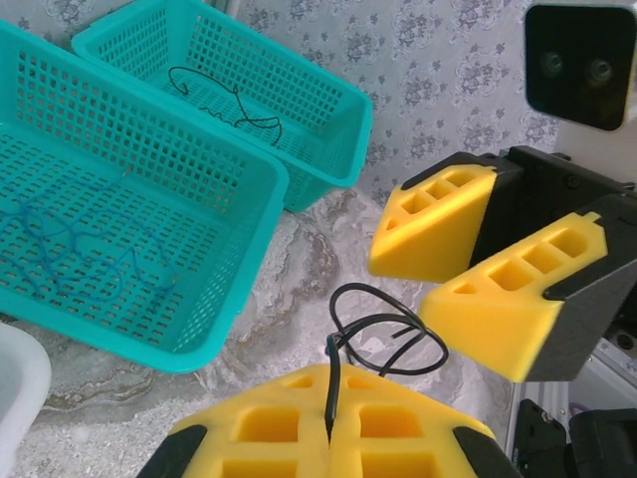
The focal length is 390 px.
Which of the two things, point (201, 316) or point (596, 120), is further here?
point (201, 316)

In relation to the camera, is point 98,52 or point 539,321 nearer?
point 539,321

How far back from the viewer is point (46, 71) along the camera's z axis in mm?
396

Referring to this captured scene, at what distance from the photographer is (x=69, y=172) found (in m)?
0.431

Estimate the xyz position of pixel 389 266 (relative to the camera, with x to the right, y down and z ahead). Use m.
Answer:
(0.026, 0.011, 0.156)

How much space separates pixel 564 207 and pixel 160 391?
34.0 cm

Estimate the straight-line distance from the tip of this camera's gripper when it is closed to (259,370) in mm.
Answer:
324

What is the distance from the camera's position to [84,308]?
0.353 meters

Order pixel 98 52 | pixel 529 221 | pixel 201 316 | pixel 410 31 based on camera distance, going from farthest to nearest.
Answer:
pixel 410 31 → pixel 98 52 → pixel 201 316 → pixel 529 221

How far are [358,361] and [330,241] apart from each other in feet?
0.570

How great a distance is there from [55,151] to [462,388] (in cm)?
56.5

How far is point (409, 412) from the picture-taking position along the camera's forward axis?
2.72 inches

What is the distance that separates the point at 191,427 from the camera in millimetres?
63

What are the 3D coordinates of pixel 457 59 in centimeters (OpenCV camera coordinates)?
(19.1, -25.7, 55.2)

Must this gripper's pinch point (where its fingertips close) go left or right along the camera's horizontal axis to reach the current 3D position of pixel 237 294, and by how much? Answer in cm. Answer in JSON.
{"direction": "left", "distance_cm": 7.1}

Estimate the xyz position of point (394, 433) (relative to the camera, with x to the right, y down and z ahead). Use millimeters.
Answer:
(13, 36, 72)

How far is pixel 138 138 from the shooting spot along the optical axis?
434 millimetres

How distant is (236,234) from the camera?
17.23 inches

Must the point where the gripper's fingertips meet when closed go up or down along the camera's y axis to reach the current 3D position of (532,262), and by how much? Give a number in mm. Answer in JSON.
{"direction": "up", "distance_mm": 28}

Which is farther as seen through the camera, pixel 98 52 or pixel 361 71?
pixel 361 71

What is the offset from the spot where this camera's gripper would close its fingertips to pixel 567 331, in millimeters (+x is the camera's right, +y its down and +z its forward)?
(74, -7, 26)

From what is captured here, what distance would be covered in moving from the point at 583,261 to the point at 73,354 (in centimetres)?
37.5

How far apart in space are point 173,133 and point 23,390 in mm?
287

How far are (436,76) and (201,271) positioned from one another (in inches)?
17.15

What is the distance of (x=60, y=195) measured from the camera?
410 mm

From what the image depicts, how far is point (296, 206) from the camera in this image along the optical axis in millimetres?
535

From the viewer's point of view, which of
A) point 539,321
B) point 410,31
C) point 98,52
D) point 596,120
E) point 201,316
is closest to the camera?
point 539,321
